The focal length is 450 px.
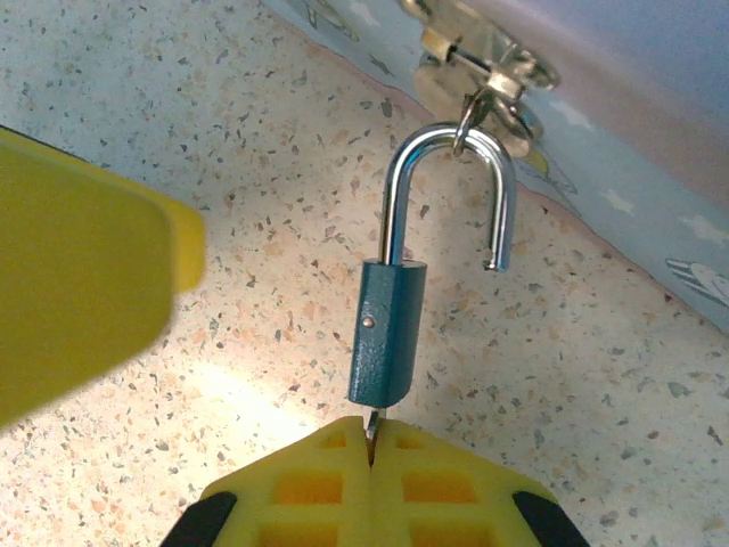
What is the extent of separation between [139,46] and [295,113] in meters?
0.061

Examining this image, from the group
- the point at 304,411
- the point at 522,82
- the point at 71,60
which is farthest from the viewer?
the point at 71,60

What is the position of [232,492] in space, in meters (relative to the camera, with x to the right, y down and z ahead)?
(-0.019, 0.031, 0.064)

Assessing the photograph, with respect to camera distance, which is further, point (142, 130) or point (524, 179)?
point (142, 130)

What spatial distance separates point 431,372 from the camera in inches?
4.51

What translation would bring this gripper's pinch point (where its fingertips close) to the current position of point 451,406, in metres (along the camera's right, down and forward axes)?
(0.020, -0.002, 0.020)

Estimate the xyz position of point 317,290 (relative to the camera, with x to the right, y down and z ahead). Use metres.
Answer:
(-0.013, 0.003, 0.123)

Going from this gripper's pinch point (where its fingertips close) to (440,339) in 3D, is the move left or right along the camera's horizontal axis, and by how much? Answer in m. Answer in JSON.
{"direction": "right", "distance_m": 0.018}

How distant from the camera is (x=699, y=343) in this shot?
0.324 feet

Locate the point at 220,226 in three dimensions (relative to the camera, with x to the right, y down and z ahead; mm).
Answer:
(-43, -15, 131)

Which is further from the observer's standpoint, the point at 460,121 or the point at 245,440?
the point at 245,440

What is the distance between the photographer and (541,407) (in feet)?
0.352

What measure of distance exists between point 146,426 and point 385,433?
0.091 metres

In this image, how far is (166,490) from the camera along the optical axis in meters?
0.135

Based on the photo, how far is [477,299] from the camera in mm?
112

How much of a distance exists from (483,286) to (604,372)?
0.034 metres

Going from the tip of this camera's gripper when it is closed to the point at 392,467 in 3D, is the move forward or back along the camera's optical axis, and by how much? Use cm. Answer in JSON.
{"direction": "back", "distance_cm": 2.2}

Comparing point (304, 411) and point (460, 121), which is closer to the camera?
point (460, 121)

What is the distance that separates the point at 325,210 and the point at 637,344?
3.30 inches

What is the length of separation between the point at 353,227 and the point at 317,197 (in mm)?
14

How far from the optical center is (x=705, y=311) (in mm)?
93

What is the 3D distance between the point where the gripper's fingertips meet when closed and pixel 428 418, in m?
0.026

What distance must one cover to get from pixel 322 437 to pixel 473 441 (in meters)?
0.047

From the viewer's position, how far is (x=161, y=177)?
0.450 feet

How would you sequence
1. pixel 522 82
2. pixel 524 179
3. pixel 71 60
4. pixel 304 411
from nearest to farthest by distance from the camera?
1. pixel 522 82
2. pixel 524 179
3. pixel 304 411
4. pixel 71 60

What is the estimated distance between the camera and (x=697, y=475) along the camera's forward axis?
99 millimetres

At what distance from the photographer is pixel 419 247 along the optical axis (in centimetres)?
11.6
